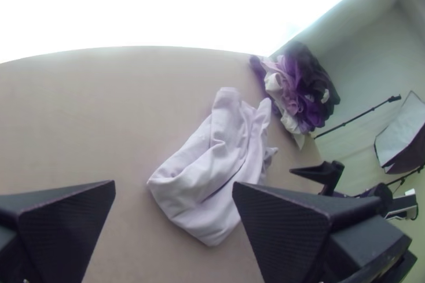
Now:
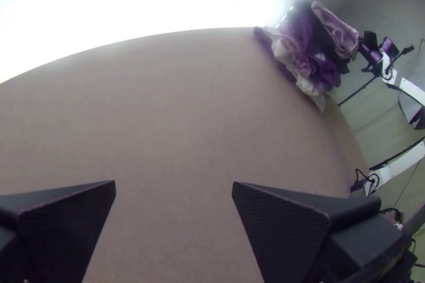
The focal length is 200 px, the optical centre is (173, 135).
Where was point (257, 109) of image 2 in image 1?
hidden
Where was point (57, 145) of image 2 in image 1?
[36, 153]
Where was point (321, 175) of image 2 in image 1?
hidden
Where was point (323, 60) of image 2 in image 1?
[312, 102]
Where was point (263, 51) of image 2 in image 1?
[256, 81]
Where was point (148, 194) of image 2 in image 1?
[126, 217]
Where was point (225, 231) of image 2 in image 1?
[195, 258]
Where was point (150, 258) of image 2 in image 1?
[122, 279]
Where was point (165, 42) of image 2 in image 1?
[163, 56]
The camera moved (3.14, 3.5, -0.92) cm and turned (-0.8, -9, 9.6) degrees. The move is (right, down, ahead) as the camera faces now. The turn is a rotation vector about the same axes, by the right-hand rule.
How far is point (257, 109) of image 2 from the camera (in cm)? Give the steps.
Match in image 1: hidden, so can't triangulate
Estimated depth ≈ 42.3 cm
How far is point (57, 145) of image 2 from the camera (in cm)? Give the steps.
Match in image 1: (36, 153)
Lens distortion: too large to triangulate
Estimated depth ≈ 27.4 cm
